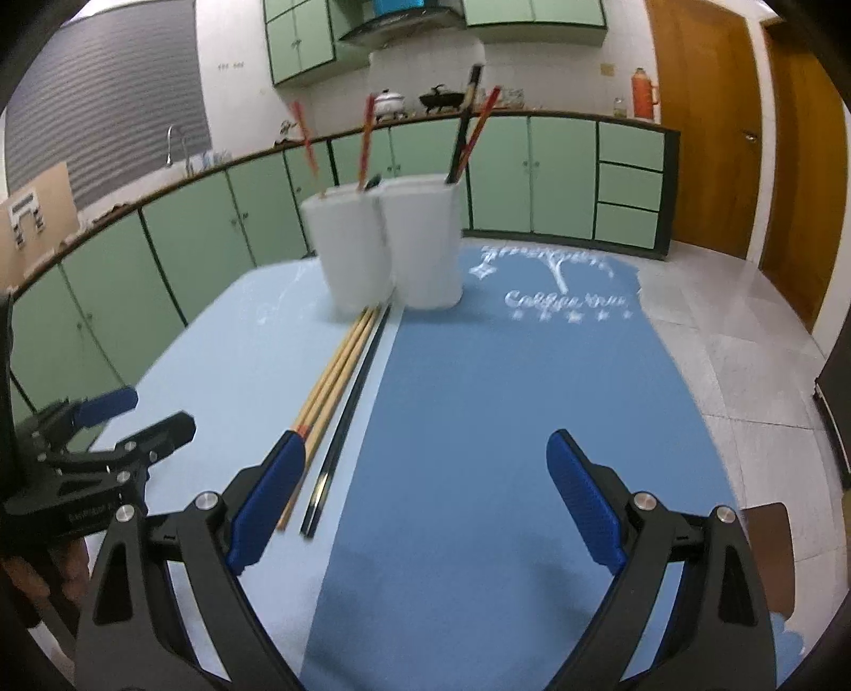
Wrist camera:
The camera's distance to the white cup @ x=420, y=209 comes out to 0.262 m.
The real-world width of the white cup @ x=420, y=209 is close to 0.067 m.
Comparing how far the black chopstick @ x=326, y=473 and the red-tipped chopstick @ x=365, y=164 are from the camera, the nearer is the black chopstick.
